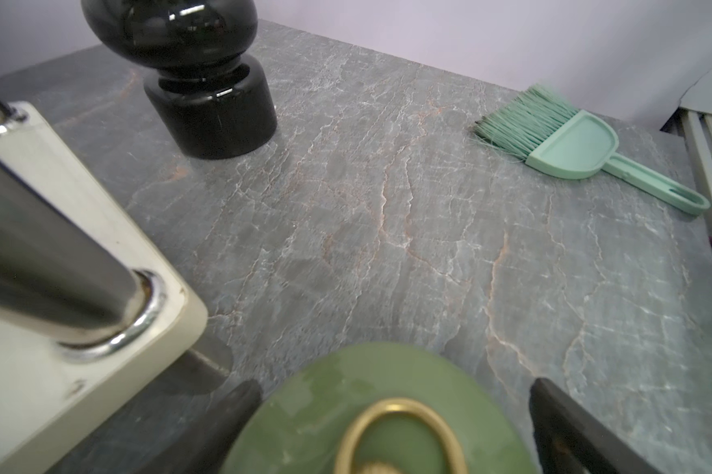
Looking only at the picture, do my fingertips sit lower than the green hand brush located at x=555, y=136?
yes
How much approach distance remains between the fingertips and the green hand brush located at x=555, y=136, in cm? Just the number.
21.9
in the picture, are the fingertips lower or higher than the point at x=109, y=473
higher
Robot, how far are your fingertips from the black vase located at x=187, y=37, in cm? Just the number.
23.2
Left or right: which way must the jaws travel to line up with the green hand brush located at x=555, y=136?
right
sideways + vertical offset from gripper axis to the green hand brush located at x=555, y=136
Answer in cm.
right: 16.2, then up: 5.2
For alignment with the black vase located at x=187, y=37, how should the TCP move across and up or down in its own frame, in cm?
left: 13.1, then up: 11.8
